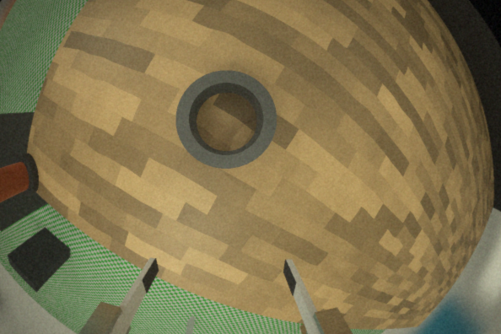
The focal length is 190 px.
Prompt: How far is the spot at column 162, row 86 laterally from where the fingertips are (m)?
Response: left: 0.080

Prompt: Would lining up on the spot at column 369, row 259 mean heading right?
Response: Yes

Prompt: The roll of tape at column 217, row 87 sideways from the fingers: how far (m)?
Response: left: 0.005

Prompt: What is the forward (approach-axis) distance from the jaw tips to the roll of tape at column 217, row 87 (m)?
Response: 0.075

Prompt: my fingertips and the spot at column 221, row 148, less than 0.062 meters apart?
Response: No

